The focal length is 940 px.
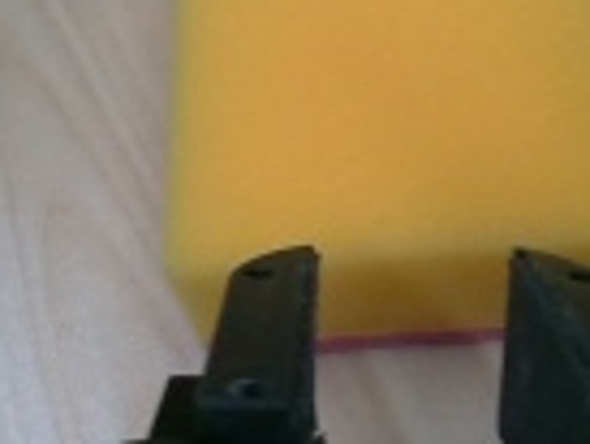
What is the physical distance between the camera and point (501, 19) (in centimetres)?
14.5

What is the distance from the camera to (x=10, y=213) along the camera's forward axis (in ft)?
0.581

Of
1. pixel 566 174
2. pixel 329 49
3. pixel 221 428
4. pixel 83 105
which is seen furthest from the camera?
pixel 83 105

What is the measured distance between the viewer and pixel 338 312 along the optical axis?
5.67 inches

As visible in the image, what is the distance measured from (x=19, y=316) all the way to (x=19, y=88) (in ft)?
0.164

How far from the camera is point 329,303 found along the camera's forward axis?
140mm

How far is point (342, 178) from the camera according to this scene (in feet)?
0.432

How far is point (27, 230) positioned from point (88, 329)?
0.025m

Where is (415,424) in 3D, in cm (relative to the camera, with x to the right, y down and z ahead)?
(1.9, 3.2, 14.6)

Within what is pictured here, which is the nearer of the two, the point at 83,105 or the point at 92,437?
the point at 92,437

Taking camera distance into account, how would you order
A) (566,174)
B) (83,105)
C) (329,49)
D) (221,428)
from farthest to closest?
(83,105), (329,49), (566,174), (221,428)

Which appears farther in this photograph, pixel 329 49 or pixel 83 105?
pixel 83 105

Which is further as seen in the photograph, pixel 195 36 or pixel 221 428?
pixel 195 36

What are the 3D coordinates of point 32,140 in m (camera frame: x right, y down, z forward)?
(-0.051, -0.016, 0.184)

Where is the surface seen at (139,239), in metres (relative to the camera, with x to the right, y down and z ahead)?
(-0.028, 0.003, 0.170)

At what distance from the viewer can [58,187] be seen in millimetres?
178

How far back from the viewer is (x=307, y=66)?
0.147 m

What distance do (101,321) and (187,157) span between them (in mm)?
40

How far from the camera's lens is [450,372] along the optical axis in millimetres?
149

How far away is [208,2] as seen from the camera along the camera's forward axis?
6.16 inches

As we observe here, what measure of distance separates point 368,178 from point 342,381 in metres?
0.037
